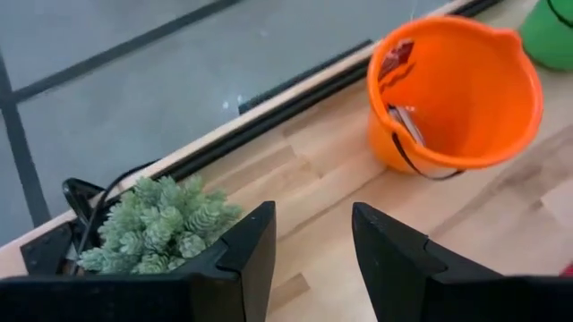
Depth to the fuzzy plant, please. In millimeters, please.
Roughly 246 millimetres
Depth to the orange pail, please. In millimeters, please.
Roughly 360 millimetres
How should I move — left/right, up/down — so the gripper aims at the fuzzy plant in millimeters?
Left: 118 millimetres; down: 77 millimetres
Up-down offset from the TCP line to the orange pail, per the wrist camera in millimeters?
Up: 19 millimetres
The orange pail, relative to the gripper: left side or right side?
Right
